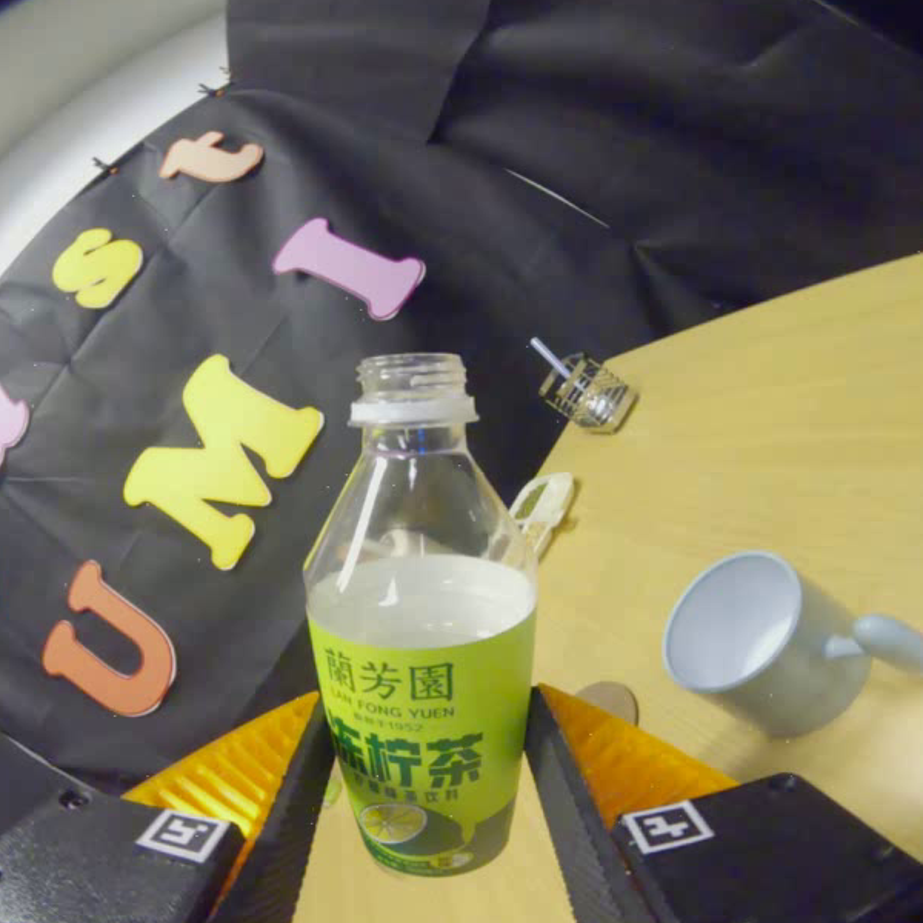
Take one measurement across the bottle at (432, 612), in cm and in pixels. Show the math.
Real size ≈ 5.6 cm
Opposite edges: (309, 627), (535, 601)
Size in pixels = √((535 − 309)² + (627 − 601)²) = 227 px
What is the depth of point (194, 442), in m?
0.83
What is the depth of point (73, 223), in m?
0.78
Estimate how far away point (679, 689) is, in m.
0.28
